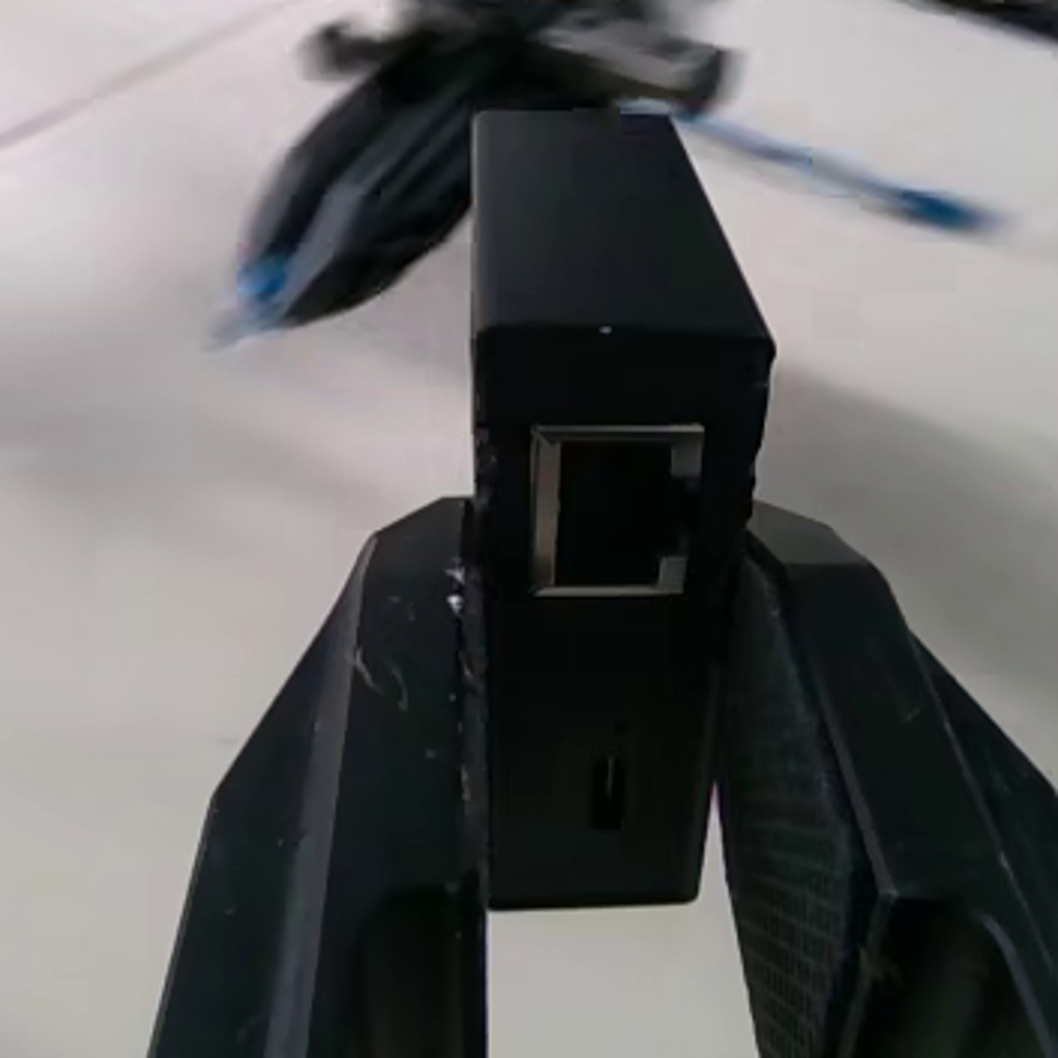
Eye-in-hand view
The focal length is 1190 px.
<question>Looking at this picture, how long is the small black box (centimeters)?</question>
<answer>7.1cm</answer>
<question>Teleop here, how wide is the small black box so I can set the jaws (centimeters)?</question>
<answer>1.9cm</answer>
